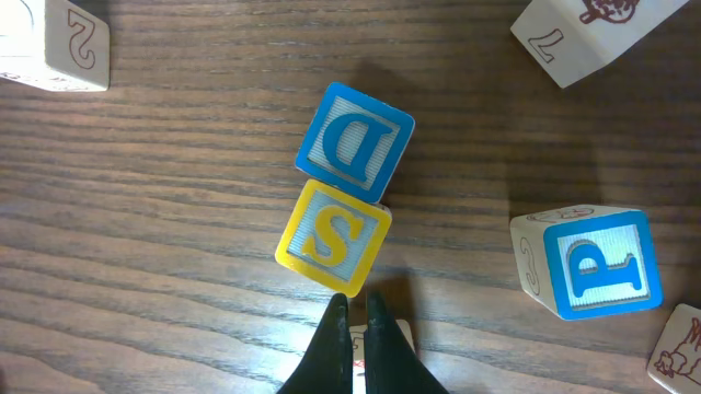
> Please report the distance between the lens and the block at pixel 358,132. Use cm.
11.1 centimeters
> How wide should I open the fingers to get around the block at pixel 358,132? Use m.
0.029 meters
